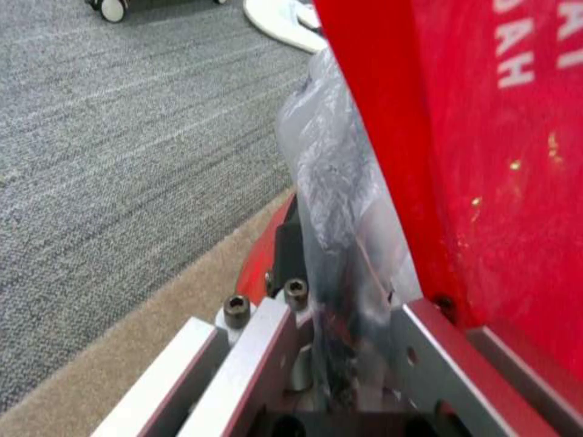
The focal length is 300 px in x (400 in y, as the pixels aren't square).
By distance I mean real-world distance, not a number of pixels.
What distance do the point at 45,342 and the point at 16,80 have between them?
1.106 ft

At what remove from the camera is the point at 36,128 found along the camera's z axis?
43.1 cm

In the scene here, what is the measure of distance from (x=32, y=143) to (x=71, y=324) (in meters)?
0.225

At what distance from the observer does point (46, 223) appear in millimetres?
375

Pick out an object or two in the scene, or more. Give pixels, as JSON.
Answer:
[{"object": "plastic liner", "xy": [337, 176]}]

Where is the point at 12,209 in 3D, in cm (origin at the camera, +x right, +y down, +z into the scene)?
(-35.2, -0.9, 36.9)

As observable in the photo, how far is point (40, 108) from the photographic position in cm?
44.7

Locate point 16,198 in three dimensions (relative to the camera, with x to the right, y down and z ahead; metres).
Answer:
(-0.355, -0.021, 0.377)

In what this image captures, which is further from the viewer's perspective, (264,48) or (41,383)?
(264,48)

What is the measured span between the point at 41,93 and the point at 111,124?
0.351 feet

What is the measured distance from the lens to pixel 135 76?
545 millimetres

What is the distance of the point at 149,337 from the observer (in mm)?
353

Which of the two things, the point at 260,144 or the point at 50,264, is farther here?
the point at 260,144

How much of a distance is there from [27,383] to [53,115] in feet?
0.998

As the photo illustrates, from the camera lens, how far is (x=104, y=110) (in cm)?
48.5

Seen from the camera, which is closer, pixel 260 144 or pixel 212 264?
pixel 212 264

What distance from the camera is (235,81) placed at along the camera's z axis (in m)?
0.638

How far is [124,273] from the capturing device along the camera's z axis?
1.243ft
